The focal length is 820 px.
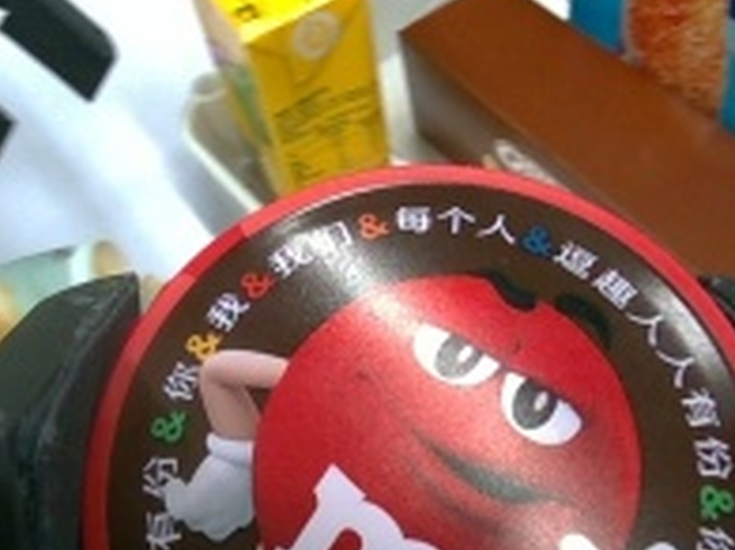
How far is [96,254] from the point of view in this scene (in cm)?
25.1

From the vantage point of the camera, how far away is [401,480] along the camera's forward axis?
74mm

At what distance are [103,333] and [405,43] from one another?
24.3 cm

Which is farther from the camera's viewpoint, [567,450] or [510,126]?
[510,126]

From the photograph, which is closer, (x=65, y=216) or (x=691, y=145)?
(x=691, y=145)

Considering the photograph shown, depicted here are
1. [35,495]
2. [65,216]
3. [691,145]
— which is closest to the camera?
[35,495]

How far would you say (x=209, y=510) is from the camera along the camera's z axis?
0.245ft

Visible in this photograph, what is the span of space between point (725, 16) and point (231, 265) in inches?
8.41

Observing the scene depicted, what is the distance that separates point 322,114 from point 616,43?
0.109 meters

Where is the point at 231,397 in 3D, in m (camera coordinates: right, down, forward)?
(-0.013, 0.012, 0.077)

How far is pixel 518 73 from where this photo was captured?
0.932 ft

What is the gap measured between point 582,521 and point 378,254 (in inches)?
1.24

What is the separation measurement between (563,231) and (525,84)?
0.211m

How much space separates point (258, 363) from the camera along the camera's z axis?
7.8 centimetres

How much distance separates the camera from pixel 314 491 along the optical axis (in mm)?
74

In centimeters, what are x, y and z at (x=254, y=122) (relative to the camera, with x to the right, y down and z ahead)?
(-3.9, -5.3, 28.8)

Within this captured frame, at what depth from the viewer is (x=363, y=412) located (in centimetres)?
7.6

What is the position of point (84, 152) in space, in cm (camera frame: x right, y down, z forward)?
(-12.9, -5.6, 37.7)

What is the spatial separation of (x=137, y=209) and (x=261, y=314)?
0.947 feet

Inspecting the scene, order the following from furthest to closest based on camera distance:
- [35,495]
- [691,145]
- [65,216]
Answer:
[65,216] > [691,145] > [35,495]

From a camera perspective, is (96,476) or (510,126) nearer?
(96,476)

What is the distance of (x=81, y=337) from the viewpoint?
82 millimetres

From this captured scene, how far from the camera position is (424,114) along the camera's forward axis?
33.0cm
